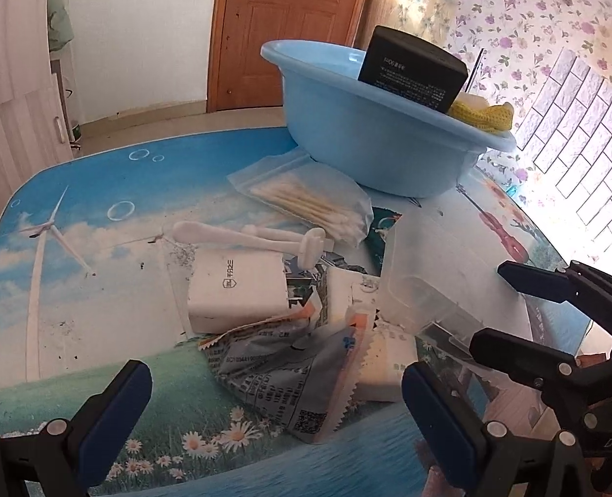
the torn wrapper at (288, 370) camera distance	104 mm.
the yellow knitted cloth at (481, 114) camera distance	181 mm.
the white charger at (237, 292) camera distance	127 mm.
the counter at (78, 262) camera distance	146 mm.
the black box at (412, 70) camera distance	145 mm.
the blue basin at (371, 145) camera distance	209 mm.
